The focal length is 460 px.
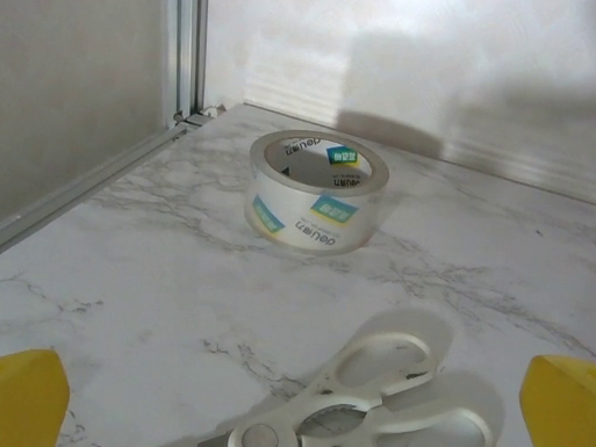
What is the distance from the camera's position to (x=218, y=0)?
49.2cm

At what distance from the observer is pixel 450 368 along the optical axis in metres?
0.252

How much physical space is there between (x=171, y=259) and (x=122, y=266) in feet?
0.098

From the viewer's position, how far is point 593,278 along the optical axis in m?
0.347

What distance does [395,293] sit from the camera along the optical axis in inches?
11.70

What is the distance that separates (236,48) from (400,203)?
0.266 metres

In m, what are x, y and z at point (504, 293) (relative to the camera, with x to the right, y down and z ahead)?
(0.143, 0.048, 0.315)

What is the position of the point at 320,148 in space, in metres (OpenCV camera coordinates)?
(0.017, -0.060, 0.365)

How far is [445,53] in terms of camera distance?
440 mm

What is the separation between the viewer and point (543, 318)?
11.78 inches

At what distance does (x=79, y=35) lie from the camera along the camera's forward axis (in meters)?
0.382

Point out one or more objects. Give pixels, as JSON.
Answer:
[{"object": "clear tape roll", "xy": [314, 190]}]

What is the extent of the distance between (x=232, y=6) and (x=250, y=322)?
0.374 m

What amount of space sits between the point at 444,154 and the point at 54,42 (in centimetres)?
38.0

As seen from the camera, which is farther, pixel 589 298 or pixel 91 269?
pixel 589 298

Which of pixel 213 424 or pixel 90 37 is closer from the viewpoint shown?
pixel 213 424

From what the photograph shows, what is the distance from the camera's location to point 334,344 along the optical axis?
0.253 metres
